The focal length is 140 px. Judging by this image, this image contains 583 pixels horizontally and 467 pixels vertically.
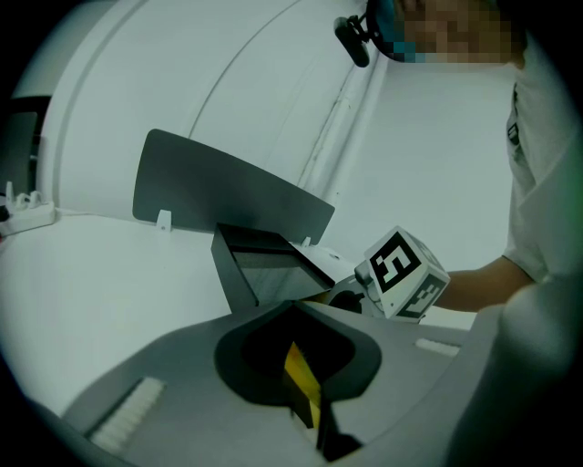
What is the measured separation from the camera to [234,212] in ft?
1.367

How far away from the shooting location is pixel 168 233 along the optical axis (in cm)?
30.1

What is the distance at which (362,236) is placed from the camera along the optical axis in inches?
30.47

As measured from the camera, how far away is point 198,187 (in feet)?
1.044

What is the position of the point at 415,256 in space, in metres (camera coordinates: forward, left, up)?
(0.101, -0.114, -0.022)

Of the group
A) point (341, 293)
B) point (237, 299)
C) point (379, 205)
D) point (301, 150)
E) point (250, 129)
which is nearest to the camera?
point (237, 299)

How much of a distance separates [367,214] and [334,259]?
0.335 m

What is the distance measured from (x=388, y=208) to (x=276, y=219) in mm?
630

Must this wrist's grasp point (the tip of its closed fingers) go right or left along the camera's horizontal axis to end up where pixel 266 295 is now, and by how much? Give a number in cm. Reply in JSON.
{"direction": "left", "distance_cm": 4.6}

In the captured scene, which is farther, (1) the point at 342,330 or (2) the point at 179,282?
(2) the point at 179,282

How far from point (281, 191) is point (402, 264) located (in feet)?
1.424

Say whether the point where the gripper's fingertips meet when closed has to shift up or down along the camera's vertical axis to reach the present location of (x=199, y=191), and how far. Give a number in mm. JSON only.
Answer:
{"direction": "up", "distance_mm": 168}

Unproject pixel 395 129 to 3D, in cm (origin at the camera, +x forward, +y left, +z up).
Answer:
(62.6, -65.8, 66.3)

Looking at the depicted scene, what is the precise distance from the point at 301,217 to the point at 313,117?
0.495m

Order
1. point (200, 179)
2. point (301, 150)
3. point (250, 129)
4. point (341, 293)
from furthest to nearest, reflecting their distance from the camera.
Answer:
point (301, 150) > point (250, 129) > point (200, 179) > point (341, 293)

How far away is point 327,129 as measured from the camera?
22.09 inches

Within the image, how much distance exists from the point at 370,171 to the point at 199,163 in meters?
0.870

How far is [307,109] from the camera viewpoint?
1.662 ft

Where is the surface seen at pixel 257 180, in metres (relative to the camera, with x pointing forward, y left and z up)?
(0.408, 0.110, 0.166)

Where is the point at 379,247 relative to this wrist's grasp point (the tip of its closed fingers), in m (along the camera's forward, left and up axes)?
(0.042, -0.099, 0.035)

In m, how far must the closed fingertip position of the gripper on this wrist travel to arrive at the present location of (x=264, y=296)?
0.101

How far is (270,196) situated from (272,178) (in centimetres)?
6.3

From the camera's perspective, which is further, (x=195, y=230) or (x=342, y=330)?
(x=195, y=230)

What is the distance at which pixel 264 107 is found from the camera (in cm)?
41.0

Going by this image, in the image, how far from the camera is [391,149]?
2.153 feet

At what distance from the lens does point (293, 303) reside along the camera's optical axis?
0.102 metres

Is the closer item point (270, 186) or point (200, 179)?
point (200, 179)
